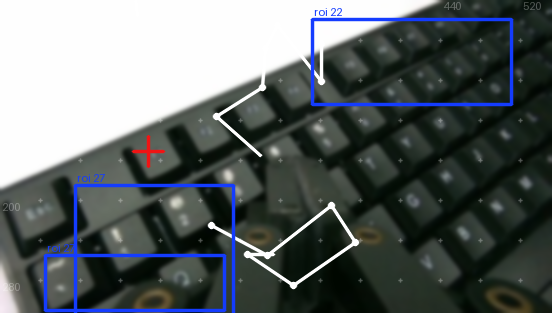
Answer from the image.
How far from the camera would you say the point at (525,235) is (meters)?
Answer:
0.122
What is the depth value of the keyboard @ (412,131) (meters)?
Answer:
0.129
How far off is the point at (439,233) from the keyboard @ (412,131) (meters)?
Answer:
0.040
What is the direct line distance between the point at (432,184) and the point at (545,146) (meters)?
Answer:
0.062
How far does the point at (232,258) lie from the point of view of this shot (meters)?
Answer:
0.062
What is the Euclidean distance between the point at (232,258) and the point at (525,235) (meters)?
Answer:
0.117
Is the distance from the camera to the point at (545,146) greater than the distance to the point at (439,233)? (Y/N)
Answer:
Y
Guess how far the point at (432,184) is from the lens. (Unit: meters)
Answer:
0.123
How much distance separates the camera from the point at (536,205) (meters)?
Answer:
0.126
